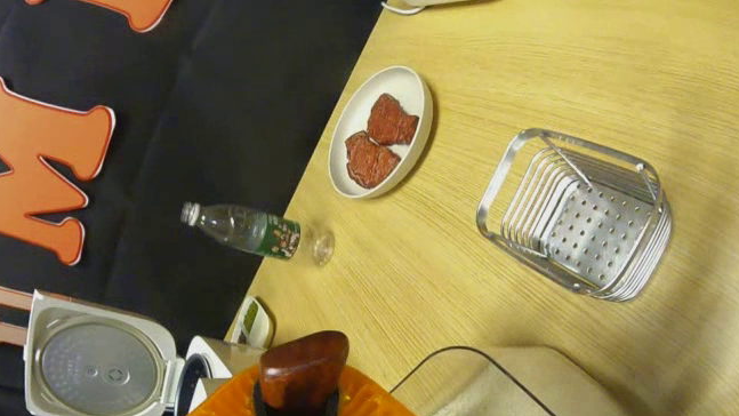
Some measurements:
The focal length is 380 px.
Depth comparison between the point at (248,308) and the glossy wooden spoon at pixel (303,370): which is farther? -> point at (248,308)
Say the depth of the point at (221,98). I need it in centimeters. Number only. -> 60.2
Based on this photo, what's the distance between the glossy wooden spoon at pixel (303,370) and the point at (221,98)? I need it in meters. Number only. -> 0.628
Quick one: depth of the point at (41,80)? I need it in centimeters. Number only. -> 41.3
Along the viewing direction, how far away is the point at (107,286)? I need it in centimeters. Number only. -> 63.6
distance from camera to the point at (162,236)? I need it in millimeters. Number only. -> 656
